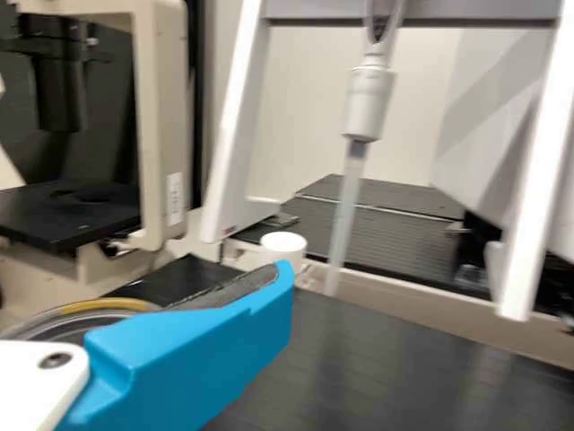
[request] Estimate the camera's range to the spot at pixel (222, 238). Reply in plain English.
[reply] By my estimate, the spot at pixel (222, 238) is 47.0 cm from the camera.
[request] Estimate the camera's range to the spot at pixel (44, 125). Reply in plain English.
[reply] By my estimate, the spot at pixel (44, 125) is 43.1 cm from the camera.
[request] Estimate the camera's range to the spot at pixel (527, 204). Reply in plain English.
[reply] By my estimate, the spot at pixel (527, 204) is 30.9 cm from the camera.
